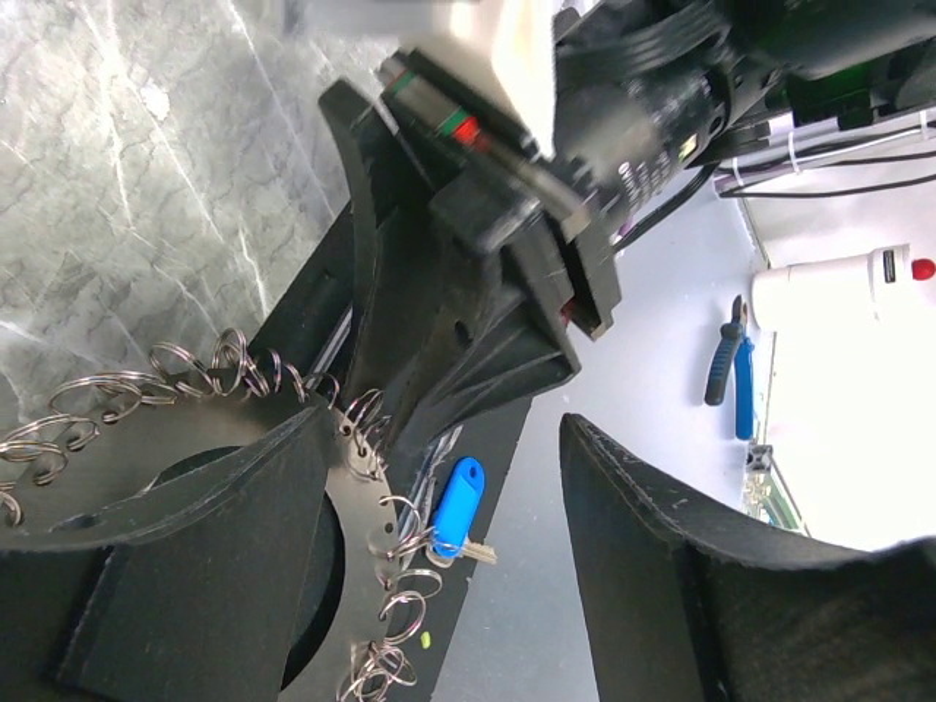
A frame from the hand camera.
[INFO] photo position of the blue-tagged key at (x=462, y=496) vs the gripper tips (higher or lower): Lower.
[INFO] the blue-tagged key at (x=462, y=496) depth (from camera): 10.7 inches.
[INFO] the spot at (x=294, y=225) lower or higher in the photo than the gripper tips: Higher.
